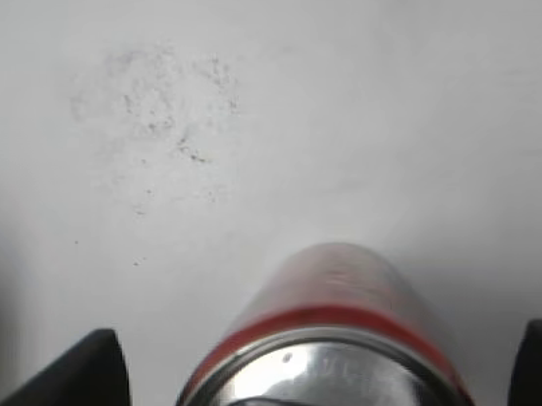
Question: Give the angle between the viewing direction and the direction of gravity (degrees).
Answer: about 5°

